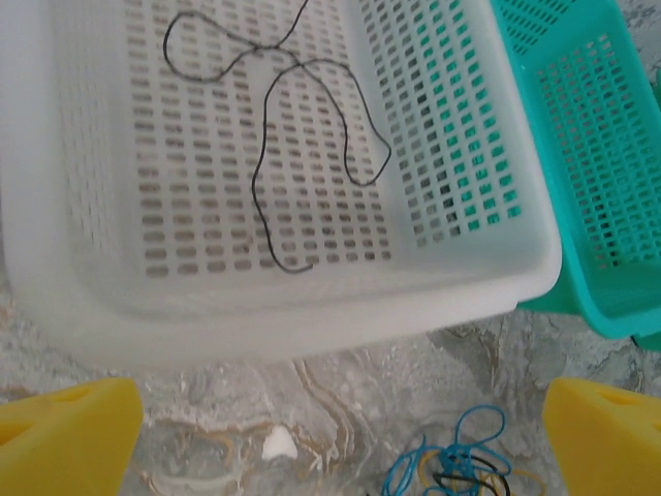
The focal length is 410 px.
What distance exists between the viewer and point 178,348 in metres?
0.118

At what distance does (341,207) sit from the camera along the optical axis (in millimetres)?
295

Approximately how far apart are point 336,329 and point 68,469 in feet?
0.296

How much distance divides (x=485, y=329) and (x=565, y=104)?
305 millimetres

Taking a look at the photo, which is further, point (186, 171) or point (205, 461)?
point (186, 171)

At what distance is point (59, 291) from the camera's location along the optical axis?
0.350ft

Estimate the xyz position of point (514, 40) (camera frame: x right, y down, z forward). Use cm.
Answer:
(20.6, -23.8, 46.0)

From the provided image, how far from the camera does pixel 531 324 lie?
14.89 inches

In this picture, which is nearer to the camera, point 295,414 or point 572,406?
point 572,406

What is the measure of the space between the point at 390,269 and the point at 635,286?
28.0 cm

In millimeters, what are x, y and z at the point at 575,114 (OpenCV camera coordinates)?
(276, -155, 462)

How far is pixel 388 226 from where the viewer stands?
0.309 meters

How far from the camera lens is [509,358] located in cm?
35.0

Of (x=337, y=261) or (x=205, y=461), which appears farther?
(x=337, y=261)

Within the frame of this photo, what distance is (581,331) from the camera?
1.378 ft

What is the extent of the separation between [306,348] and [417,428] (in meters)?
0.180

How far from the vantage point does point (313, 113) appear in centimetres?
30.0

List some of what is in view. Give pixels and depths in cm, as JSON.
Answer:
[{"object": "white basket", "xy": [309, 315], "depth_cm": 14.4}]
